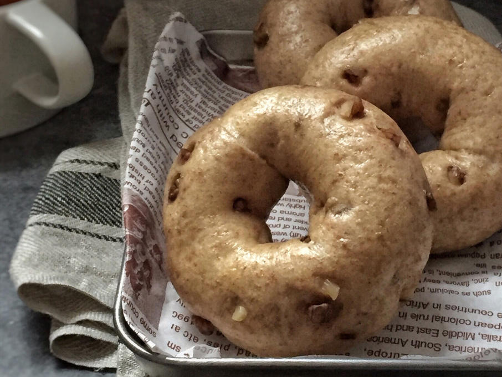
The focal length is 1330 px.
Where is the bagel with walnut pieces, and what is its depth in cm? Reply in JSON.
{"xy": [341, 222], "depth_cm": 47.7}
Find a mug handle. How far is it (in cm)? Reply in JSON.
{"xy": [57, 55], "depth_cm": 57.8}
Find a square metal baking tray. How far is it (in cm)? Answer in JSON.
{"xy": [329, 365], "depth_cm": 46.0}
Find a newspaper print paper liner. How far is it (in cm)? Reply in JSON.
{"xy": [449, 290], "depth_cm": 51.6}
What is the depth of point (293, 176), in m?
0.508
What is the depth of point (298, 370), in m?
0.463
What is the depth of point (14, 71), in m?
0.603
